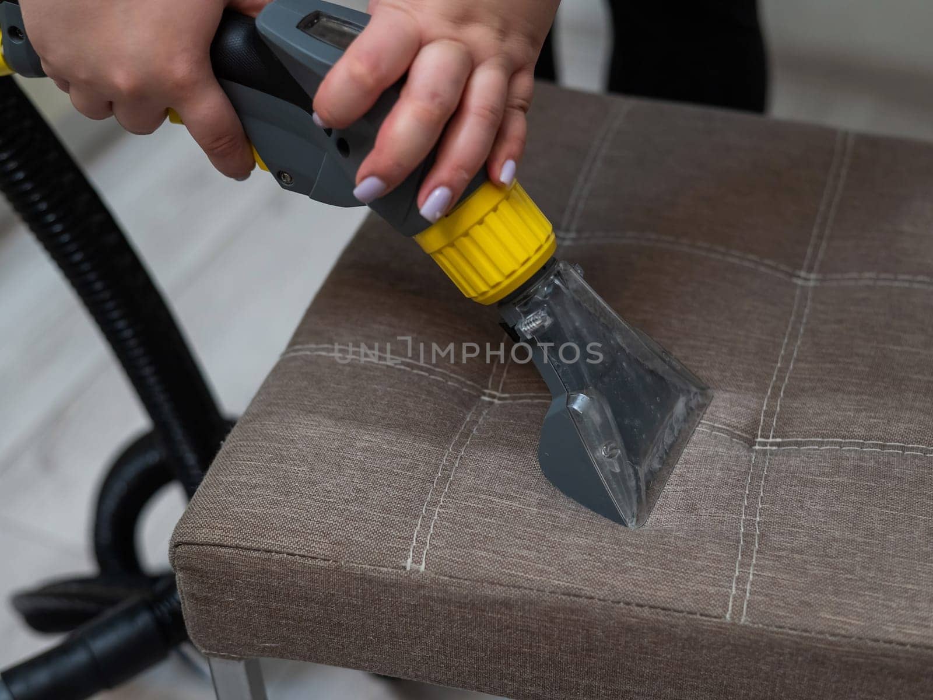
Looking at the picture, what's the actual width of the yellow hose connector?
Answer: About 5.2 centimetres
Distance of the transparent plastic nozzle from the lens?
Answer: About 69.1 centimetres
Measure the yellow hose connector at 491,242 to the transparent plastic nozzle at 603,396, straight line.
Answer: About 8.7 centimetres
